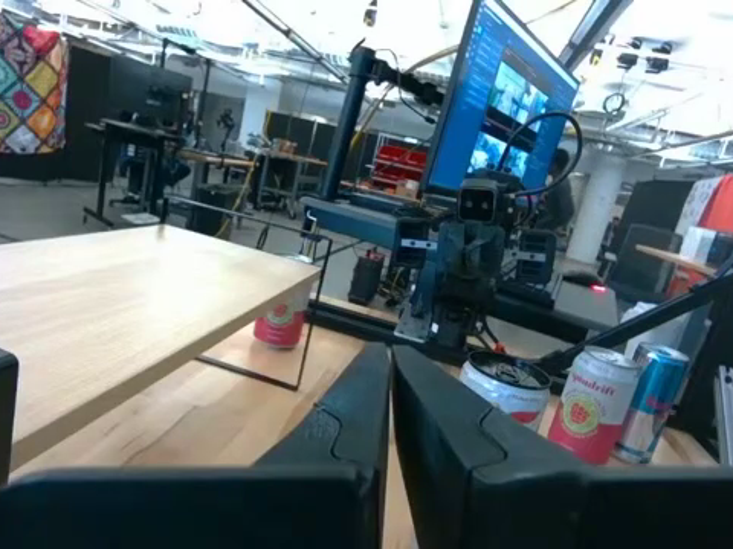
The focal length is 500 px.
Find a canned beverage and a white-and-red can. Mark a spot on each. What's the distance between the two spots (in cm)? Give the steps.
Canned beverage: pixel (603, 374), depth ≈ 52.0 cm
White-and-red can: pixel (501, 378), depth ≈ 30.8 cm
Difference in the image plane ≈ 18.0 cm
Depth difference = 52.0 - 30.8 = 21.2 cm
Total distance = √(difference in the image plane² + depth difference²) = √(18.0² + 21.2²) = 27.8 cm
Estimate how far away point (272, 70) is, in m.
4.83
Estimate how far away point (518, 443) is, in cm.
6.4
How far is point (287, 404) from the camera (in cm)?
53.3
